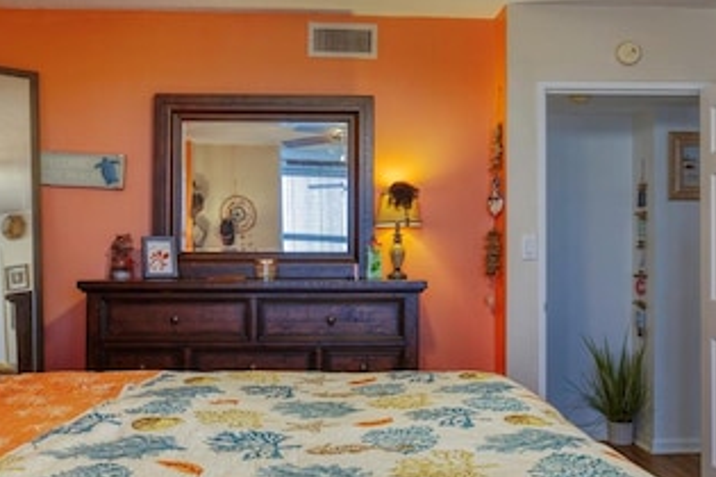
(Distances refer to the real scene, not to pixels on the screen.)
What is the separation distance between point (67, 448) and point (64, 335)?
2.42 meters

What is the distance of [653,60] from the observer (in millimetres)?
3555

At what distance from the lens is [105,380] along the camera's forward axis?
230 cm

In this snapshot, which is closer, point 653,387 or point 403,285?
point 403,285

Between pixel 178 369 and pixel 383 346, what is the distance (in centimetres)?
93

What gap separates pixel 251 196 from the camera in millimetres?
3743

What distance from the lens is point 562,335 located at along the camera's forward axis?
15.3ft

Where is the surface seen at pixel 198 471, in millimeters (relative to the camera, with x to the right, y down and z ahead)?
(-295, 434, 1348)

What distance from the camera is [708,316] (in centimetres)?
342

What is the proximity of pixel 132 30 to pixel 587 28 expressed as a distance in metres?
2.30

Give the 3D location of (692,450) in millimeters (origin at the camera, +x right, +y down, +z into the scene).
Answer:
(2052, 1304, 4363)

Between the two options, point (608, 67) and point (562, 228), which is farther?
point (562, 228)

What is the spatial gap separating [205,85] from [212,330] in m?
1.30

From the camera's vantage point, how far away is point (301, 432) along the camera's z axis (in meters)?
1.65

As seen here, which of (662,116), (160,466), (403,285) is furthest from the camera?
(662,116)

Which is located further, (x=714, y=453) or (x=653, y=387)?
(x=653, y=387)

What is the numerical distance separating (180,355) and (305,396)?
4.45 feet

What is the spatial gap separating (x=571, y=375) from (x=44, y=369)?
10.3ft

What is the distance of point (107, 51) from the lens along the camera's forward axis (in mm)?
3740

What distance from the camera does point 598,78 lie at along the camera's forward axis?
3539 millimetres

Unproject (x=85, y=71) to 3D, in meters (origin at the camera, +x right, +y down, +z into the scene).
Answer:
(-1.40, -0.86, 3.74)

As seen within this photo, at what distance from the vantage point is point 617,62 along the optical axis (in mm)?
3548

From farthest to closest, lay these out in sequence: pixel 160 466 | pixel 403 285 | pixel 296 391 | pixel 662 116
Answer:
pixel 662 116, pixel 403 285, pixel 296 391, pixel 160 466
